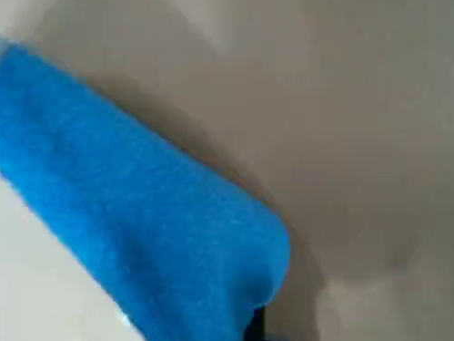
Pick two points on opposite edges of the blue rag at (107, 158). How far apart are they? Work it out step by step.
Physical size ≈ 10.7 cm
Edges: (9, 42), (247, 324)
Size in the image = √((247 - 9)² + (324 - 42)²) = 369 px
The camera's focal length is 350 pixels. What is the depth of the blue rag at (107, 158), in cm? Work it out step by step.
Depth = focal length · physical size / size in the image = 350 · 10.7 / 369 = 10.1 cm
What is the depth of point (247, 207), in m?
0.106
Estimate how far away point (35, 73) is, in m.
0.097
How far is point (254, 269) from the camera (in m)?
0.109
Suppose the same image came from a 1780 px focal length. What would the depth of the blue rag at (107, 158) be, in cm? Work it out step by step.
Depth = focal length · physical size / size in the image = 1780 · 10.7 / 369 = 51.6 cm
